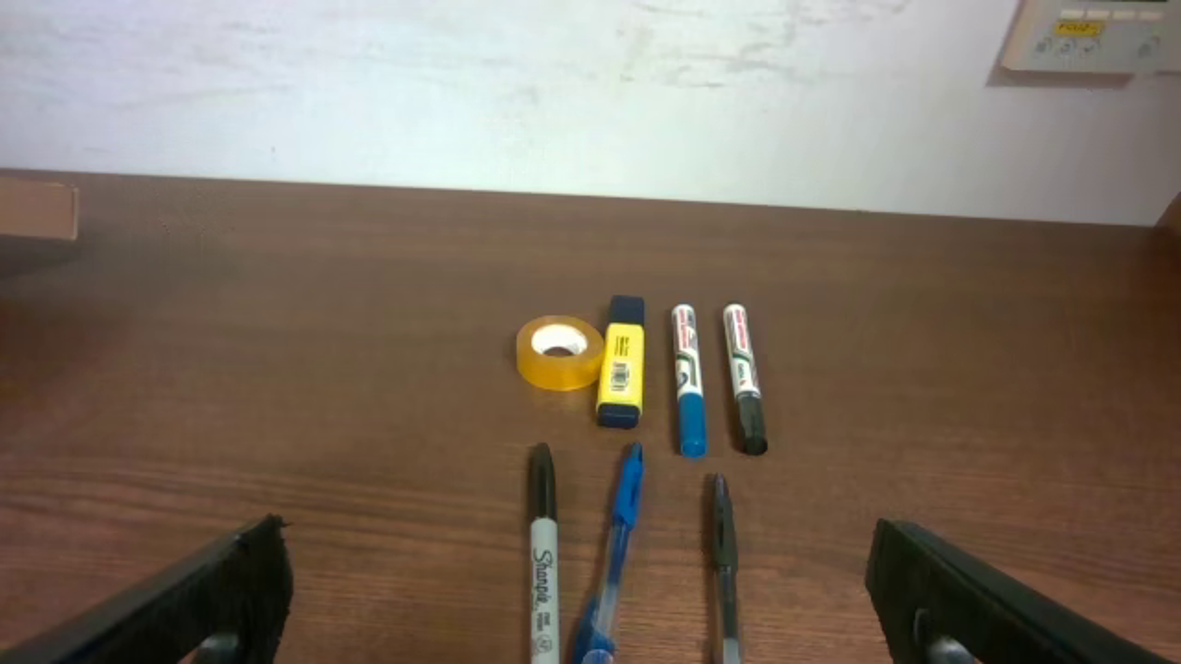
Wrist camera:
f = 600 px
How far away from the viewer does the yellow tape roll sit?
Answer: The camera is 36.6cm from the yellow tape roll.
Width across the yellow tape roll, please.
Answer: 5.3cm, roughly.
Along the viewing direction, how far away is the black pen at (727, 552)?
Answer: 27.5cm.
